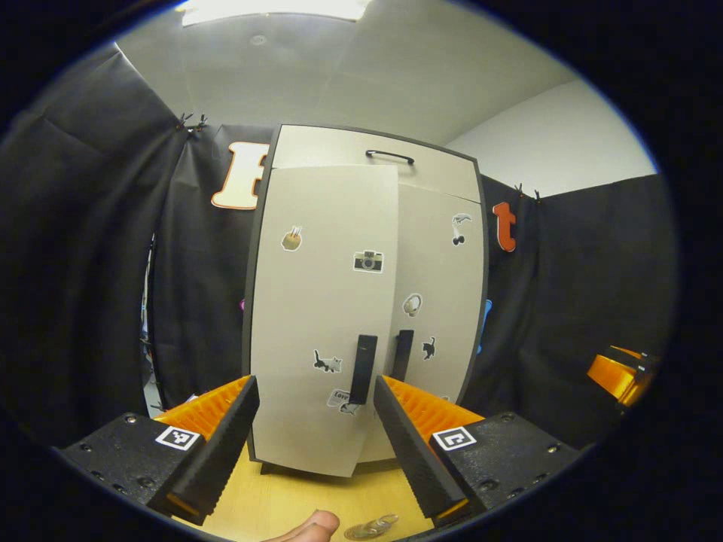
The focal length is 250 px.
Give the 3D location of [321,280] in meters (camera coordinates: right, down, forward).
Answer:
(-0.065, 0.017, 0.385)

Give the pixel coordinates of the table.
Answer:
[290, 504]

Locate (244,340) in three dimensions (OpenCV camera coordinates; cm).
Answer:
(-20.7, 14.5, 38.1)

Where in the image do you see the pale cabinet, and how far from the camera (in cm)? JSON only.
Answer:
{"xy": [364, 150], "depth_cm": 47.0}

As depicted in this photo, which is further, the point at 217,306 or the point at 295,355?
the point at 217,306

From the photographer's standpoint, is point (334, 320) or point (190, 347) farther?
point (190, 347)

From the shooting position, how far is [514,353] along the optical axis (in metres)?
0.943

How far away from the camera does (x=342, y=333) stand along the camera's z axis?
0.374m

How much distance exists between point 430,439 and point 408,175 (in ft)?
1.736

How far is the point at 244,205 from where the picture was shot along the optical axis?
686mm

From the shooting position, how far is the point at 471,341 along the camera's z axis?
1.578 ft

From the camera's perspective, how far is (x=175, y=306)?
61.4cm

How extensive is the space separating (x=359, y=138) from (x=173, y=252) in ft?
2.245

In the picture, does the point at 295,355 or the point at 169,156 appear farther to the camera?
the point at 169,156

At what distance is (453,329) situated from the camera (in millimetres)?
469

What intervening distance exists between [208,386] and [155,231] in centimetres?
66.5

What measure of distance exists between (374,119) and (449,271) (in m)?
2.259

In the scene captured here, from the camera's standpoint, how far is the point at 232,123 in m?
0.680

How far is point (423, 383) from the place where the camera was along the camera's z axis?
44.6 cm
